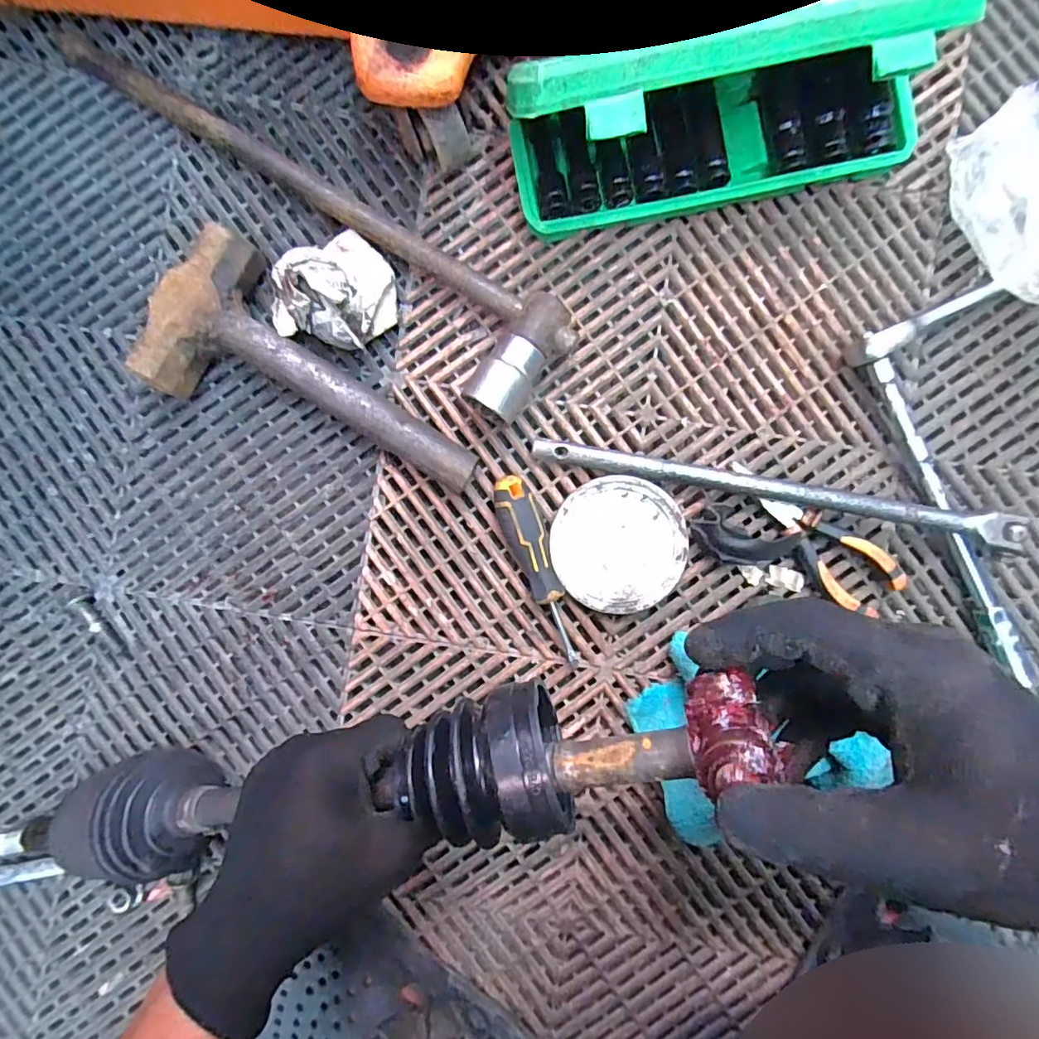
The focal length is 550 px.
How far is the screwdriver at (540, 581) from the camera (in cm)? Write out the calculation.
Edges: (502, 476), (577, 665)
Actual size across the line of sight ~ 15.4 cm
Apparent size = sqrt((577 - 502)**2 + (665 - 476)**2) = 203 px
Depth = focal length * actual size / apparent size = 550 * 15.4 / 203 = 41.7 cm
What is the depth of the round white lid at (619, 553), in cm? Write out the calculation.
Edges: (615, 475), (615, 615)
Actual size across the line of sight ~ 10.9 cm
Apparent size = 615 - 475 = 140 px
Depth = focal length * actual size / apparent size = 550 * 10.9 / 140 = 42.8 cm
